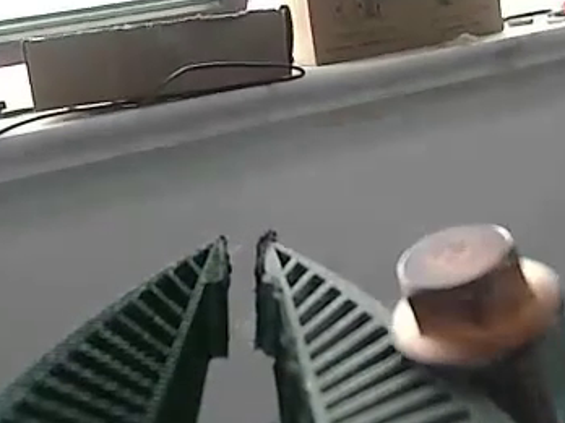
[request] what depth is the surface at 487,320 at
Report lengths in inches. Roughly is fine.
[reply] 4
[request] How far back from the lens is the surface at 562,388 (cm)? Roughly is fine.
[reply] 56
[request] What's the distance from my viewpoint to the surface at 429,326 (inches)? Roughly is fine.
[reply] 4
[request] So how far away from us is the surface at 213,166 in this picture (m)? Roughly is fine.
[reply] 0.53
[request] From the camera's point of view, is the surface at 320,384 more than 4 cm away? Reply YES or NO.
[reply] YES
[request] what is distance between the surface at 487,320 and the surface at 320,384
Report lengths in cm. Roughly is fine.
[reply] 2
